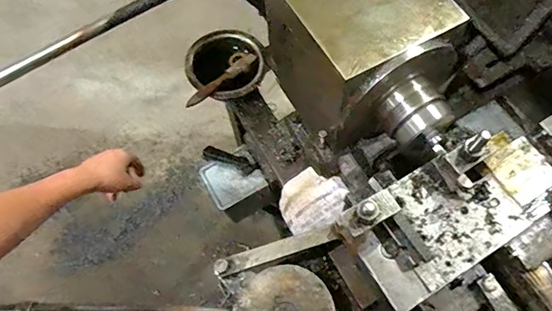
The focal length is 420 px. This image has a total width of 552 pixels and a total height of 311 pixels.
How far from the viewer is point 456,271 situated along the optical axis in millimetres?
413

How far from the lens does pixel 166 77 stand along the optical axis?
1631 mm

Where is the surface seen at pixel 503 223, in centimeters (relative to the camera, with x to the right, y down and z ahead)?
(23.9, 7.1, 42.9)

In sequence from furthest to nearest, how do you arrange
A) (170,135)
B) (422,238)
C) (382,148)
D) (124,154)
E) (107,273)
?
(170,135), (107,273), (124,154), (382,148), (422,238)

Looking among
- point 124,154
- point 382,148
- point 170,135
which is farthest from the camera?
point 170,135

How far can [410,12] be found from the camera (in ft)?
1.388

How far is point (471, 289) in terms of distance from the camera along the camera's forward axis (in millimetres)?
454

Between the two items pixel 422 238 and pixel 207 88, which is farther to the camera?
pixel 207 88

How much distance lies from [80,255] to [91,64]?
0.669 metres

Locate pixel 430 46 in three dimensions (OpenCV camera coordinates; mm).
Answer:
(157, -111, 415)

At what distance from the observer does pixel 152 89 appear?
1.631m

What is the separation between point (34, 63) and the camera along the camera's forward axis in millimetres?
557

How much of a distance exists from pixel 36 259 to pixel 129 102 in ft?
2.004

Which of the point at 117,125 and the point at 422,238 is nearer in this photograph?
the point at 422,238

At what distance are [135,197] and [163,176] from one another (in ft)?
0.365

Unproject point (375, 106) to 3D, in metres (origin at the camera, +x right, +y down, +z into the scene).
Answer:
(0.108, -0.053, 0.446)

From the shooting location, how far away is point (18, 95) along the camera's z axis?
1550 mm

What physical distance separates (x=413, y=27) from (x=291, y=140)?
1.083ft

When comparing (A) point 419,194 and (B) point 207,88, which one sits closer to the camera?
(A) point 419,194

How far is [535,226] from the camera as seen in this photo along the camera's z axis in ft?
1.580

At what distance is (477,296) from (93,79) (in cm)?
152.8

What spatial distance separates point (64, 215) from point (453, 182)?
51.61 inches

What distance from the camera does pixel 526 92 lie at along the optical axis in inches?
45.84
